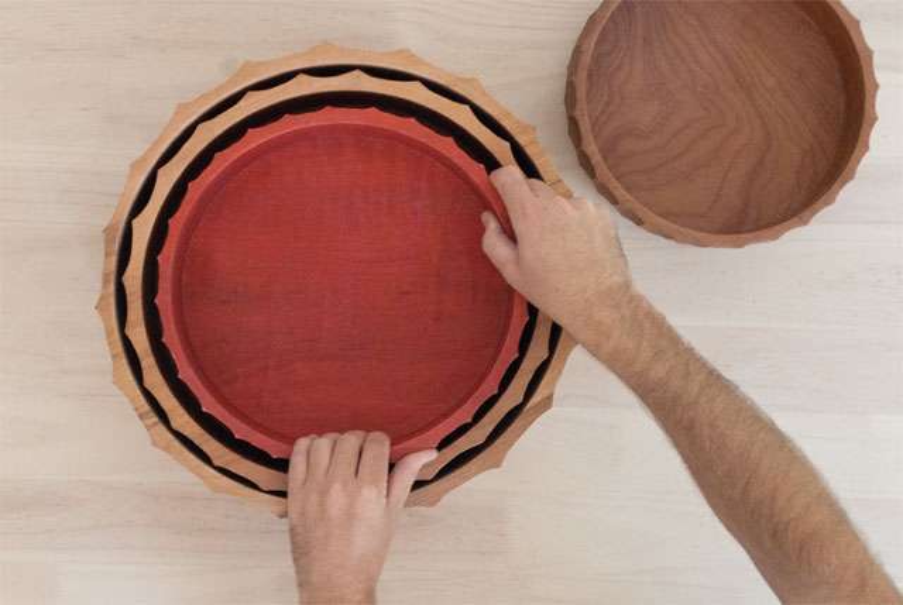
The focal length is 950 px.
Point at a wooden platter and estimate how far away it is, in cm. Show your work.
Pixel: (229, 99)
Endpoints: (148, 150), (538, 412)
Span in pixels = sqrt((538 - 148)**2 + (412 - 150)**2) = 470 px
Physical span ~ 38.5 cm
Distance = focal length * physical span / span in pixels = 950 * 38.5 / 470 = 77.8 cm
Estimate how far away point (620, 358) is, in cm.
83.3
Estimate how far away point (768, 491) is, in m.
0.814
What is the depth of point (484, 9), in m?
0.963
